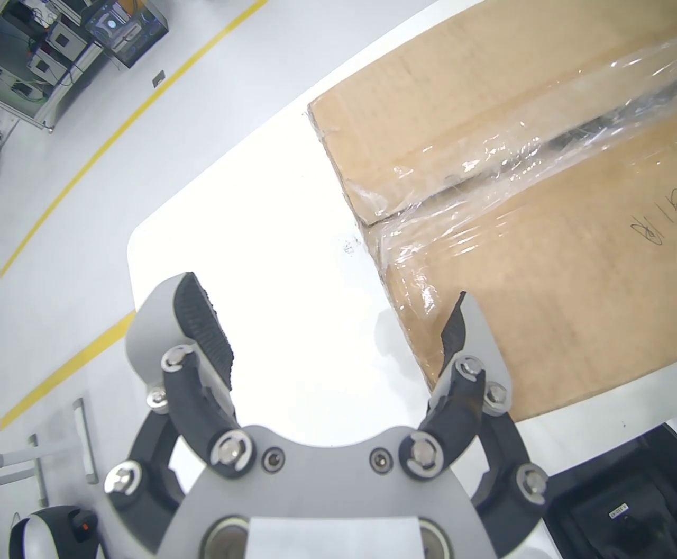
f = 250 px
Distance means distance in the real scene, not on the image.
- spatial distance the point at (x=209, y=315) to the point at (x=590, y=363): 17 centimeters
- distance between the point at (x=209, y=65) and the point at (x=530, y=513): 221 centimeters
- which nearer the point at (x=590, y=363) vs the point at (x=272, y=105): the point at (x=590, y=363)
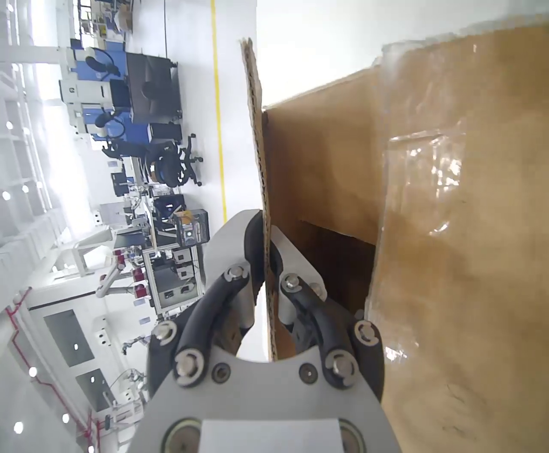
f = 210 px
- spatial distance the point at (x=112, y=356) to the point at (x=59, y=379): 146 centimeters
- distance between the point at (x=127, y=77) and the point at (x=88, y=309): 596 centimeters
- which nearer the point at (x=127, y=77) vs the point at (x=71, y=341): the point at (x=127, y=77)
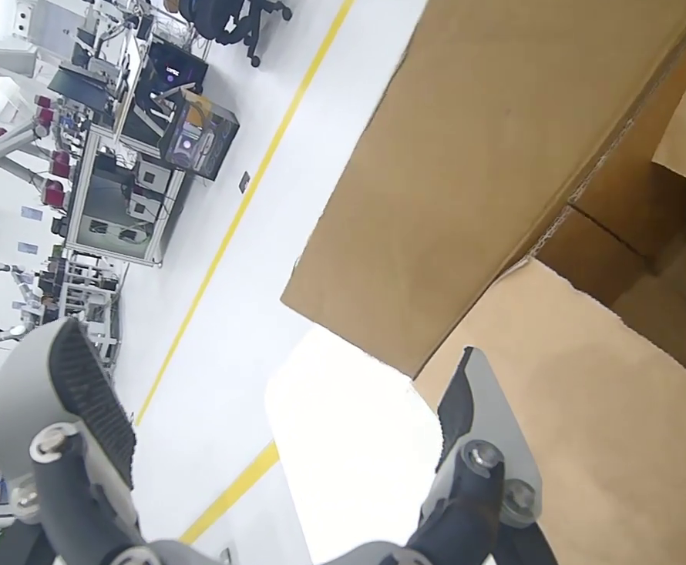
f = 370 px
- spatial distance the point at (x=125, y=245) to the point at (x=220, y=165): 133 centimeters
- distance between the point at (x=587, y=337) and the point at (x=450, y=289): 9 centimeters
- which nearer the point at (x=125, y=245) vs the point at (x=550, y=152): the point at (x=550, y=152)
